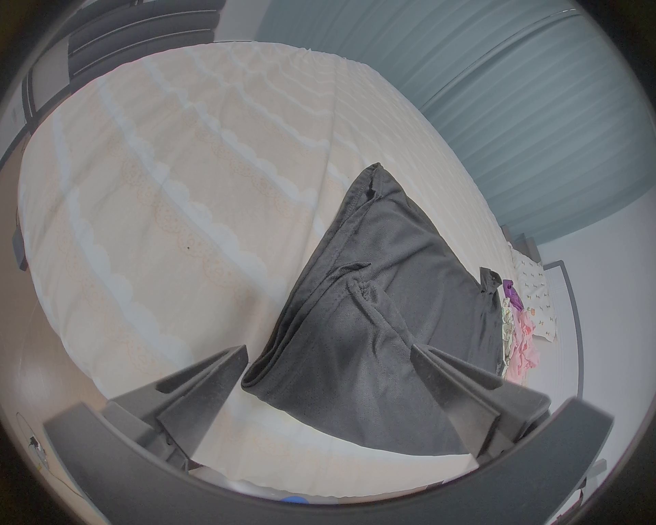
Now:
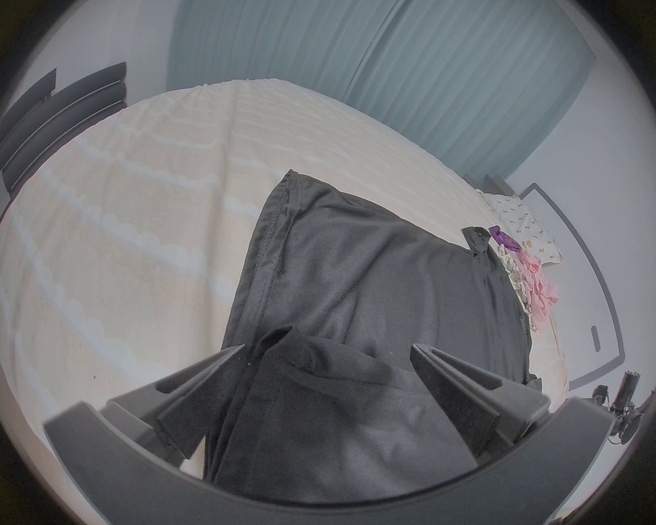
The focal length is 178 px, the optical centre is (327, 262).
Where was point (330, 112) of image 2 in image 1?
[409, 118]
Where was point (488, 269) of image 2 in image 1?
[488, 308]
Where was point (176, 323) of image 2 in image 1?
[280, 234]
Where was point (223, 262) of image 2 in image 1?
[321, 208]
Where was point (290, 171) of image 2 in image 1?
[378, 164]
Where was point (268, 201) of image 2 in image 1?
[357, 179]
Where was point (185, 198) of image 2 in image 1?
[297, 148]
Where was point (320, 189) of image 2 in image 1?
[395, 187]
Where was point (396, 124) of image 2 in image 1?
[461, 151]
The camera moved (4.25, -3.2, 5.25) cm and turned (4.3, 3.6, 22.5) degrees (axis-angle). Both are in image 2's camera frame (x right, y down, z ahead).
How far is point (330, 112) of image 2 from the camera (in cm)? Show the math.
Match in image 1: (409, 118)
Lens distortion: too large to triangulate
Estimated depth ≈ 51.8 cm
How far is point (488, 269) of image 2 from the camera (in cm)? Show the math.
Match in image 1: (488, 308)
Lens distortion: too large to triangulate
Estimated depth ≈ 30.7 cm
